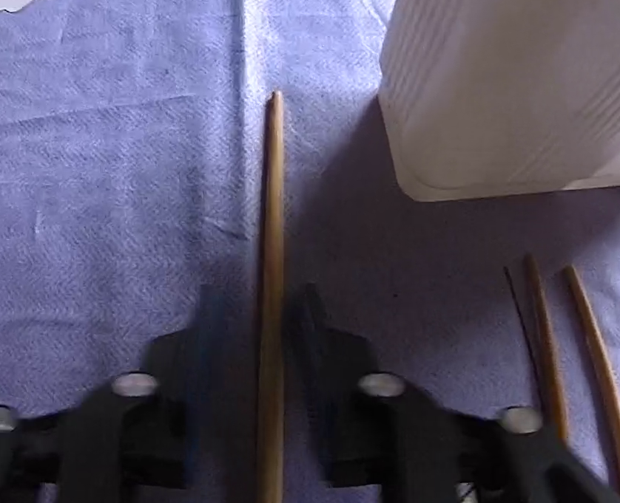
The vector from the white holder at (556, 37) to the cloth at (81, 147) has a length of 14.7 cm.
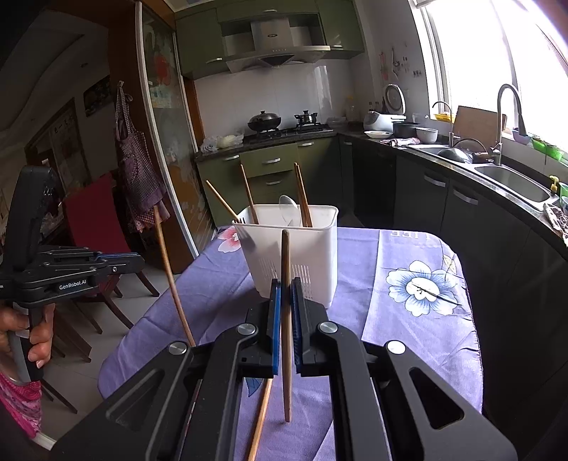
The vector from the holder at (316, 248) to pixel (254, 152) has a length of 160.2 cm.
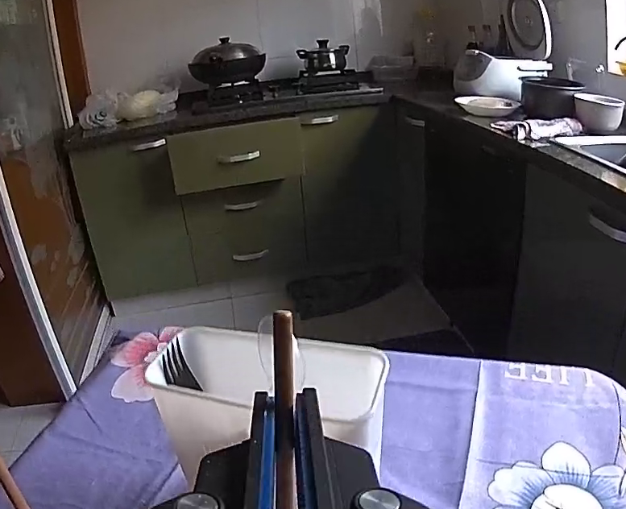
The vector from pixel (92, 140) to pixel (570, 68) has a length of 170.1 cm.
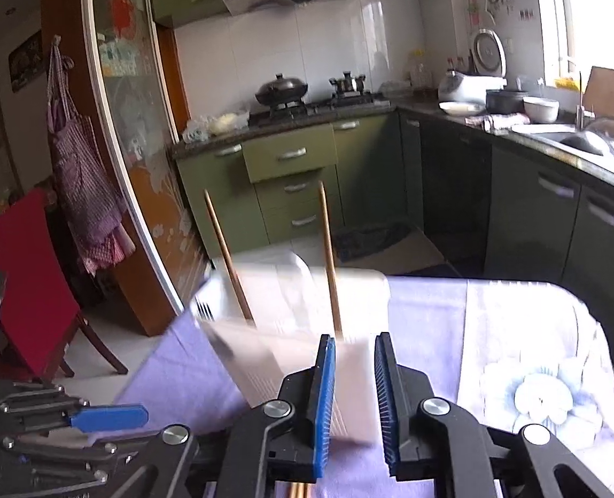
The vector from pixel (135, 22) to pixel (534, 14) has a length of 201.3 cm.
